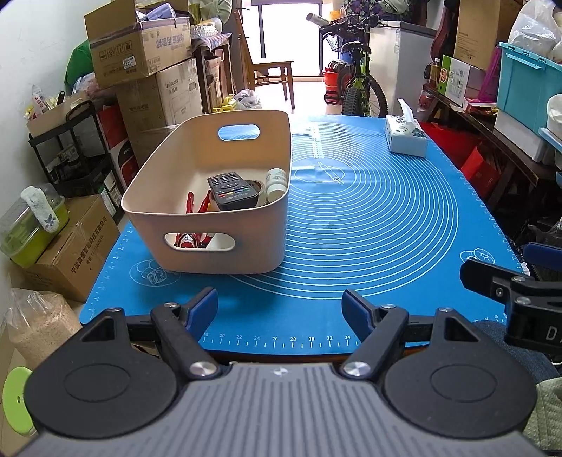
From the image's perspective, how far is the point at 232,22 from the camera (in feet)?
4.996

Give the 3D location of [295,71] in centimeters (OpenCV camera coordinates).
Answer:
(16.6, -201.0, 289.4)

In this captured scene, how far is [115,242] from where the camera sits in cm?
98.8

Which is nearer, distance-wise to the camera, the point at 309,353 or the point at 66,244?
the point at 309,353

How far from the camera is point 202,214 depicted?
0.777 ft

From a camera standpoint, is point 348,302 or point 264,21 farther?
point 264,21

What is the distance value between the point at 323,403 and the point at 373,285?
28.2 centimetres

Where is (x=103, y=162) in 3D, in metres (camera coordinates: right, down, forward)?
(-0.806, -0.304, 0.959)

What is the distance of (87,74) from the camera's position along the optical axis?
2.769ft

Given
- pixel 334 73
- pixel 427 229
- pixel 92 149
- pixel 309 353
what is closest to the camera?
pixel 309 353

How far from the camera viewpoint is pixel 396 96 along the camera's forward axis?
1392 mm

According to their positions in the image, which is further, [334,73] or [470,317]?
[334,73]

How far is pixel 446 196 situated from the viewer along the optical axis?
0.433 m

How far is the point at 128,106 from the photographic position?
3.010ft

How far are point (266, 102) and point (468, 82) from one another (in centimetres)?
185.2

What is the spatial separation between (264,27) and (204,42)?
2025 millimetres

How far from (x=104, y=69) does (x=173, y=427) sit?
1.174m

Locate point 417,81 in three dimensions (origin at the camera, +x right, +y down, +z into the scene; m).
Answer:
(0.832, -0.914, 1.267)

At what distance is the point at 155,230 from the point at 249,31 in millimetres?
3211

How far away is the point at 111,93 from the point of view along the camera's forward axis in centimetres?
89.9

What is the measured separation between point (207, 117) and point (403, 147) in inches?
16.84

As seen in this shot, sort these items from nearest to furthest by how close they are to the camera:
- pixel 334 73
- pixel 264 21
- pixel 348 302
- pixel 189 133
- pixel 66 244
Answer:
1. pixel 348 302
2. pixel 189 133
3. pixel 66 244
4. pixel 334 73
5. pixel 264 21

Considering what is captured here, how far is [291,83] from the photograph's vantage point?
6.340ft
